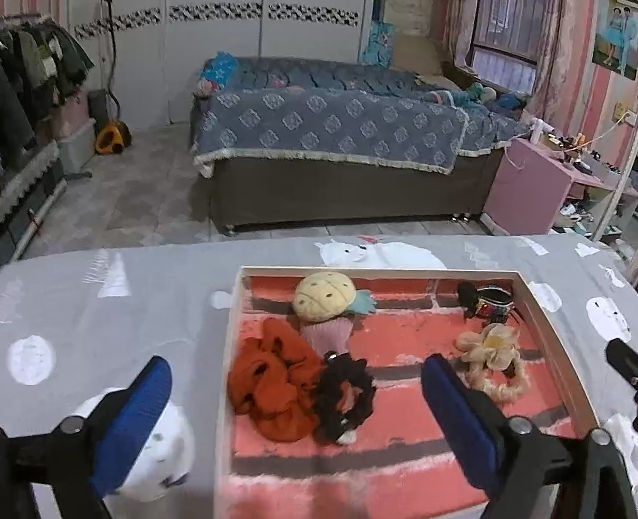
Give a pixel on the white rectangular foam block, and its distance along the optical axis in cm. I'd need a view that shows the white rectangular foam block, and this one doesn't.
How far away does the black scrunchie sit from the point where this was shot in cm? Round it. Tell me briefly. Roughly 22 cm from the viewpoint.
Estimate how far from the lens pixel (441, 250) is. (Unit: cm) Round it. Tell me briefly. The camera is 42 cm from pixel (441, 250).
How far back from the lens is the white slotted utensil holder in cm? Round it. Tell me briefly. I don't see the white slotted utensil holder anywhere in the frame.
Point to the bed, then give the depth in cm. (331, 137), 139 cm
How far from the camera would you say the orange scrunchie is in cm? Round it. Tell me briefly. I'd estimate 20 cm.
